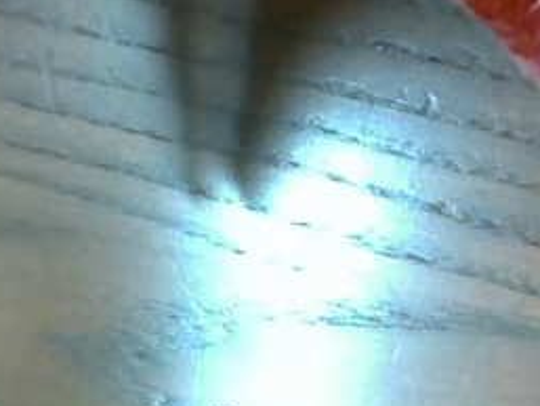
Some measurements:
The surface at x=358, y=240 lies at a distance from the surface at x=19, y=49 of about six centimetres.
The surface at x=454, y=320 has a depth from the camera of twelve centimetres.
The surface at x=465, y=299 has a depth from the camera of twelve centimetres.
